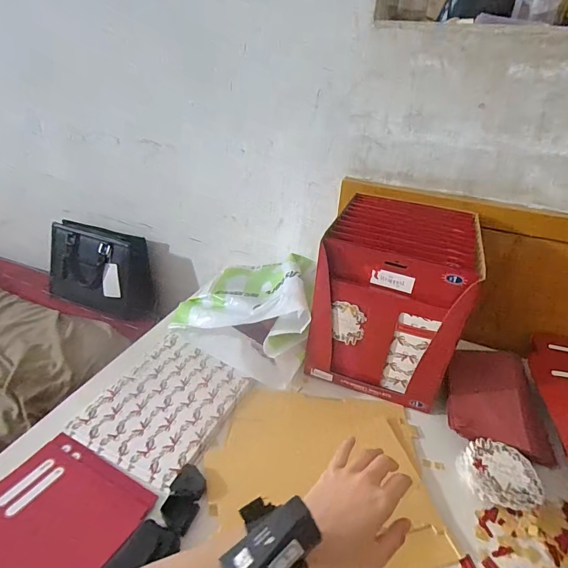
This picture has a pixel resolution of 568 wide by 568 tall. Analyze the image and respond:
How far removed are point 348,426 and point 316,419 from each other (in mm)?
47

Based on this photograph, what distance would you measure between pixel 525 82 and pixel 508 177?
139mm

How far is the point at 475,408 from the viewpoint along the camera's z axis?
1.742 ft

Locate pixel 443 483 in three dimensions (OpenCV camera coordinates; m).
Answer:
(0.203, 0.255, 0.491)

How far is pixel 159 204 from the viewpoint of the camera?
0.949 meters

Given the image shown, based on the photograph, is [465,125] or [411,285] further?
[465,125]

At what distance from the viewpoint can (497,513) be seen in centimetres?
46.0

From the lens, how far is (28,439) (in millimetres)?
516

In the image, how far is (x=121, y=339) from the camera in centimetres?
91.6

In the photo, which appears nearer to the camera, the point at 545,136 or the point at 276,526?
the point at 276,526

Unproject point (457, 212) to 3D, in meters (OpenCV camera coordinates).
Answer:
(0.284, -0.117, 0.630)

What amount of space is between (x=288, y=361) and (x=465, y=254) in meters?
0.298

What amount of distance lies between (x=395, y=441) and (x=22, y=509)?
0.467 metres

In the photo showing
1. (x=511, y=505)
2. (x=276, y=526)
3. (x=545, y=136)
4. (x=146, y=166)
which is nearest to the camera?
(x=276, y=526)

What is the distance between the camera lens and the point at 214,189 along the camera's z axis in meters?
0.864

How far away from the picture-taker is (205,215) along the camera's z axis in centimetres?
90.8

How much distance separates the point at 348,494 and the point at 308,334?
11.45 inches

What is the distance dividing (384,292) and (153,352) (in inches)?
15.79

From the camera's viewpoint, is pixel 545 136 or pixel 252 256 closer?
pixel 545 136

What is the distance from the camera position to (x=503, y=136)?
23.96 inches

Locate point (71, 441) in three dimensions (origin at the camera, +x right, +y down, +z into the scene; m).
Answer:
(-0.284, 0.211, 0.516)

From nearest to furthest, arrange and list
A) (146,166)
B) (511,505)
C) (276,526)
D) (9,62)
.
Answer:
1. (276,526)
2. (511,505)
3. (146,166)
4. (9,62)

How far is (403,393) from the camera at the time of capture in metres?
0.581
